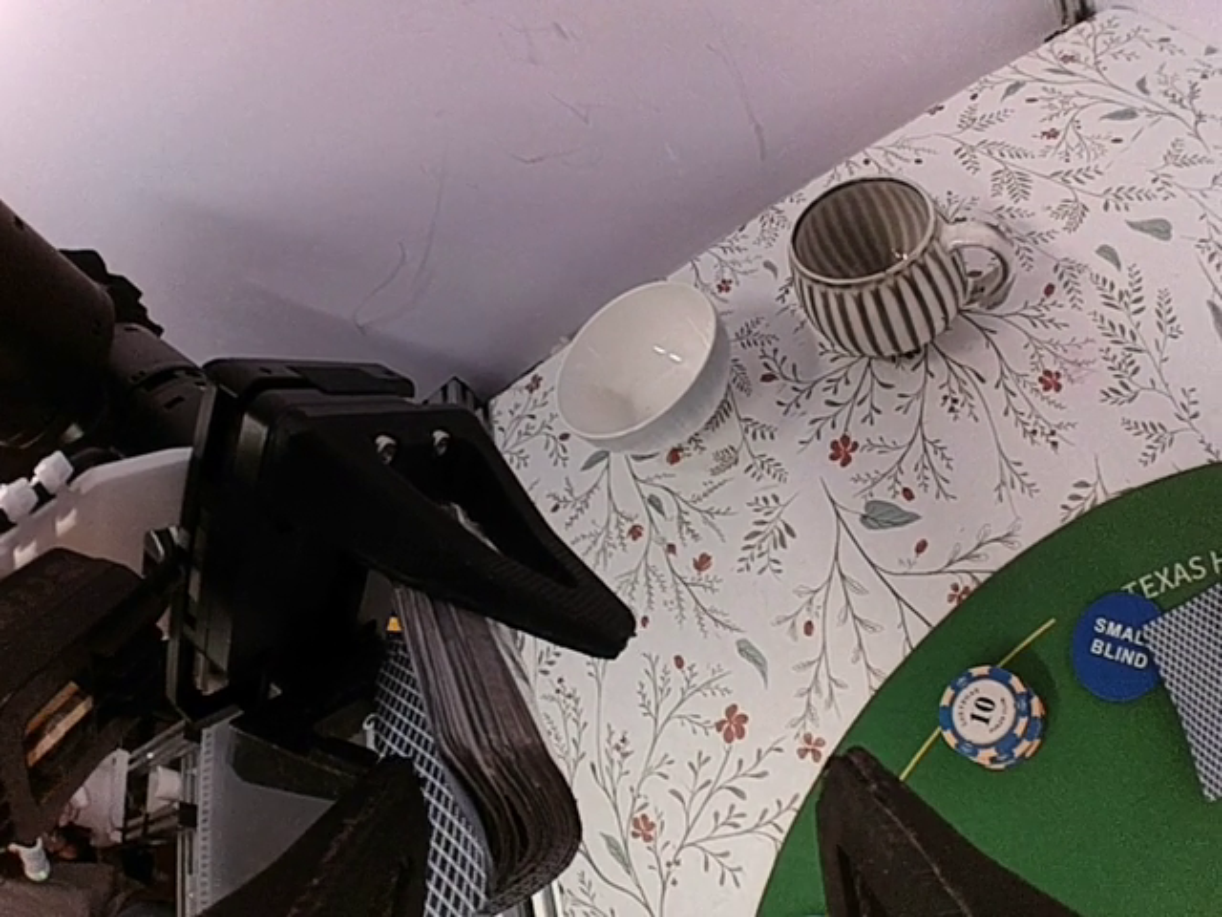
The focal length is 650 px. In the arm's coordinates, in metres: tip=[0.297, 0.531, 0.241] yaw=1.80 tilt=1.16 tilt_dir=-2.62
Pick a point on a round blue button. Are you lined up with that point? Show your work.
Round blue button: at (1114, 663)
Where the gripper would land, going straight down: (899, 810)
Error right in the image ≈ 0.110 m
Error up in the image ≈ 0.037 m
Image right, in the arm's axes = (cos(yaw), sin(yaw)) = (cos(1.80), sin(1.80)) = (-0.227, 0.974)
Image up, in the arm's axes = (-sin(yaw), cos(yaw)) = (-0.974, -0.227)
Move = error right * image right + error up * image up = 0.110 * (-0.227, 0.974) + 0.037 * (-0.974, -0.227) = (-0.061, 0.099) m
Target = tip + move = (0.297, 0.531) + (-0.061, 0.099) = (0.236, 0.630) m
Distance to move = sqrt((-0.061)^2 + 0.099^2) = 0.116 m
Lined up (within 0.02 m)? 0.116 >= 0.02, so no
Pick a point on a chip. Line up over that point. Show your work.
Chip: at (990, 717)
Where the gripper would land, going straight down: (899, 810)
Error right in the image ≈ 0.049 m
Error up in the image ≈ 0.030 m
Image right, in the arm's axes = (cos(yaw), sin(yaw)) = (cos(1.80), sin(1.80)) = (-0.227, 0.974)
Image up, in the arm's axes = (-sin(yaw), cos(yaw)) = (-0.974, -0.227)
Move = error right * image right + error up * image up = 0.049 * (-0.227, 0.974) + 0.030 * (-0.974, -0.227) = (-0.040, 0.041) m
Target = tip + move = (0.297, 0.531) + (-0.040, 0.041) = (0.257, 0.572) m
Distance to move = sqrt((-0.040)^2 + 0.041^2) = 0.057 m
Lined up before moving (within 0.02 m)? 0.057 >= 0.02, so no
